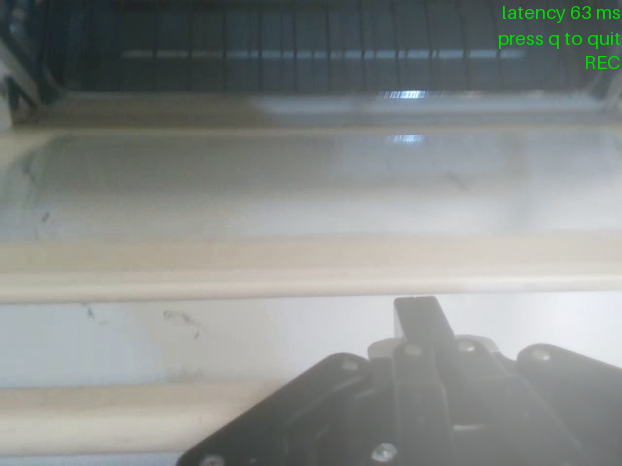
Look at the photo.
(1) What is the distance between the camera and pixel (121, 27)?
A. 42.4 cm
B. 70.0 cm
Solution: A.
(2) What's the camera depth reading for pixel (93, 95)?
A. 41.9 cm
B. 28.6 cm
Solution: A.
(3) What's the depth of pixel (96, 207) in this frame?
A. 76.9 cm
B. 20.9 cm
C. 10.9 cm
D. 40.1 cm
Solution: D.
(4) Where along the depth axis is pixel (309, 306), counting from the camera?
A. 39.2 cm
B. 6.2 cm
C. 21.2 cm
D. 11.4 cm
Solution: A.
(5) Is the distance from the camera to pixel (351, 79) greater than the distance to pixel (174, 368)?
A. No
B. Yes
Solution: B.
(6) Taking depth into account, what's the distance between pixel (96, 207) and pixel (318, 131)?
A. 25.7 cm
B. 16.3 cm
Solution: B.
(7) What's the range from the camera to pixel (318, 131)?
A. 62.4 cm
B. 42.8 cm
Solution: B.
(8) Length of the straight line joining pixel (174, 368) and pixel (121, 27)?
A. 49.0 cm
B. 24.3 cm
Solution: B.
